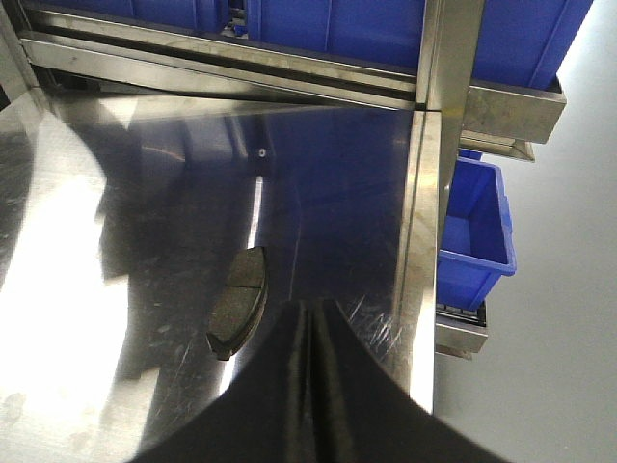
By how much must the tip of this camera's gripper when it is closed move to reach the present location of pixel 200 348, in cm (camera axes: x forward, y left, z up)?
(25.4, 8.5, -7.4)

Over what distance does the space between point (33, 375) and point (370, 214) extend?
0.321 meters

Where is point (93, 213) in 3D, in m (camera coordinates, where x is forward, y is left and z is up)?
(0.502, 0.225, 0.002)

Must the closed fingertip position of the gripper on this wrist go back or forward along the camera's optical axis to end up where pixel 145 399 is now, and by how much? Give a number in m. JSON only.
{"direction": "forward", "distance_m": 0.224}

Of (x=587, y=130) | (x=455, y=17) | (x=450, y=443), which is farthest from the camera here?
(x=587, y=130)

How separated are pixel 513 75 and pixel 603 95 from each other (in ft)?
5.887

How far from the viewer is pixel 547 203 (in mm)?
1644

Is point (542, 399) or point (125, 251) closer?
point (125, 251)

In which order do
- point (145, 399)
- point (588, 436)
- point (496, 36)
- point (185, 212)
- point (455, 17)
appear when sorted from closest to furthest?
1. point (145, 399)
2. point (185, 212)
3. point (455, 17)
4. point (496, 36)
5. point (588, 436)

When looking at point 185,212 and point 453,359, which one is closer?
point 185,212

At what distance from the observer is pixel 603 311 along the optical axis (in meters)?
1.321

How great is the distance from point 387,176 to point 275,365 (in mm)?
461

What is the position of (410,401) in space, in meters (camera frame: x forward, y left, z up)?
(0.075, -0.016, -0.029)

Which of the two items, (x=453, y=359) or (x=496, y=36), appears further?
(x=453, y=359)

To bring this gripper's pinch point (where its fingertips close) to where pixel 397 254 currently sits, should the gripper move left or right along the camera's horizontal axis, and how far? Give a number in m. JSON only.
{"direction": "right", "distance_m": 0.082}

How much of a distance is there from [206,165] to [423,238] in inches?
10.44

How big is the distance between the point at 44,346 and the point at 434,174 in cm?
40.7

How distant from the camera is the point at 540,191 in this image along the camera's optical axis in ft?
5.534

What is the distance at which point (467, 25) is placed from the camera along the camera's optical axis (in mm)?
542

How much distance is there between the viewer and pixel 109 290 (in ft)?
1.387

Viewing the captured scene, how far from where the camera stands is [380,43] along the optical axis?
26.68 inches

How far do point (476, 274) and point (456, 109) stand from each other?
0.539m

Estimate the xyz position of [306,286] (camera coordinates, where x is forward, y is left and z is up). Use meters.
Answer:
(0.416, 0.002, -0.063)

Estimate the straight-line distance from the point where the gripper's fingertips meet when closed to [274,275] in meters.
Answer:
0.308

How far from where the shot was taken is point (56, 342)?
0.384 m

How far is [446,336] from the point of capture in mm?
1122

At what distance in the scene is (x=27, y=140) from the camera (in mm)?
617
